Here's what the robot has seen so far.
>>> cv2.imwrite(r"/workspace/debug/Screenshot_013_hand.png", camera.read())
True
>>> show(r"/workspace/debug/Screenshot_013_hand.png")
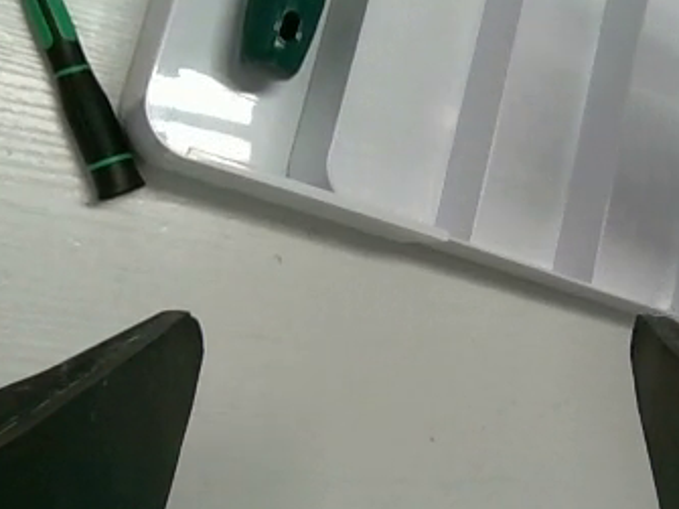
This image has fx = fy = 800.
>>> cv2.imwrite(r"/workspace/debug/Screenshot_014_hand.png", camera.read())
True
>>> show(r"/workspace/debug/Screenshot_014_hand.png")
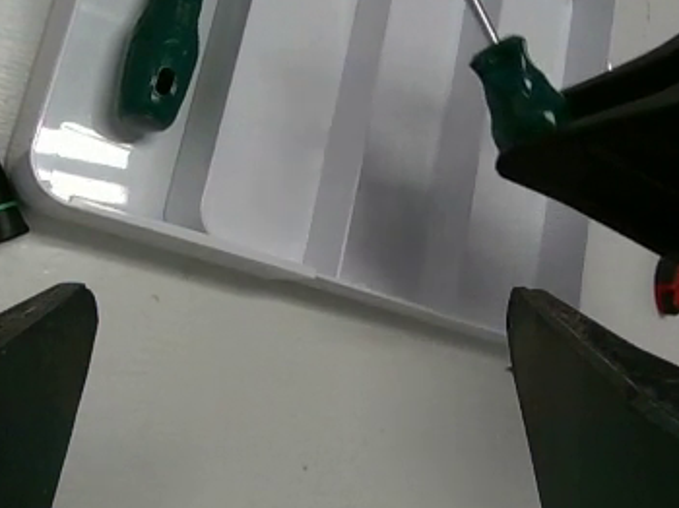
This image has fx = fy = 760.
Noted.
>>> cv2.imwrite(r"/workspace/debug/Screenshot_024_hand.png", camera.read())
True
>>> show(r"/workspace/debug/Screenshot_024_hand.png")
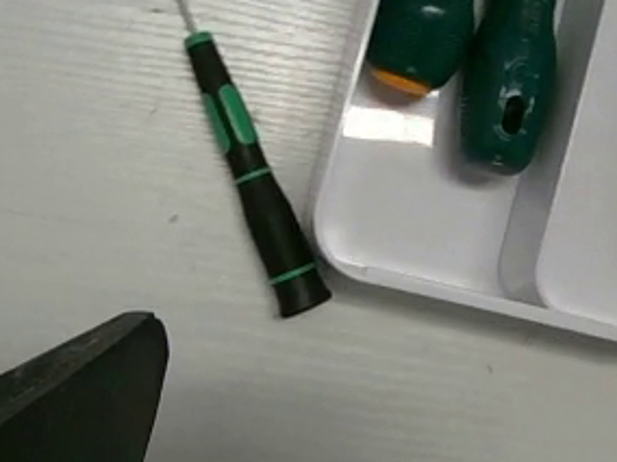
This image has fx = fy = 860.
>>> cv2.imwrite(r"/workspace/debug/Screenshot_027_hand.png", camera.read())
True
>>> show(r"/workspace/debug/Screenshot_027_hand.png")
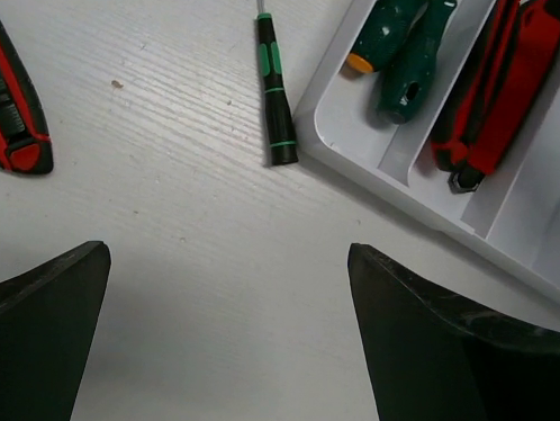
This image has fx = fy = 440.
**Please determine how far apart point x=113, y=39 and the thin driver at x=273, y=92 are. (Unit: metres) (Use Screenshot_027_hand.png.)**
0.104

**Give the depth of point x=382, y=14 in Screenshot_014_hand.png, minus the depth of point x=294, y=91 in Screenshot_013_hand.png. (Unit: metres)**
0.054

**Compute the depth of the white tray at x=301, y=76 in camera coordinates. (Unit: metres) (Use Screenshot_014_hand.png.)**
0.396

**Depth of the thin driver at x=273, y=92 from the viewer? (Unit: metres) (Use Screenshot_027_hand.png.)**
0.281

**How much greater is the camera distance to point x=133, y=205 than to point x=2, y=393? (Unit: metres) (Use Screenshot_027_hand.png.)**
0.187

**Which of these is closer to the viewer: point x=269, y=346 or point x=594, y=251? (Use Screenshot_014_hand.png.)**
point x=269, y=346

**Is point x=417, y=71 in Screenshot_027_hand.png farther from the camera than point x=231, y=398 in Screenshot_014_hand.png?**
No

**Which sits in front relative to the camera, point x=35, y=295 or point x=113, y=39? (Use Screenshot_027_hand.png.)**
point x=35, y=295

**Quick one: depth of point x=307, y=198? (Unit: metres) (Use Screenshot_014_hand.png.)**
0.395

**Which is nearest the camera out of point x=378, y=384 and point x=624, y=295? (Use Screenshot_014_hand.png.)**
point x=378, y=384

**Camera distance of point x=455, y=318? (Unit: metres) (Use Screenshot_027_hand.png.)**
0.086

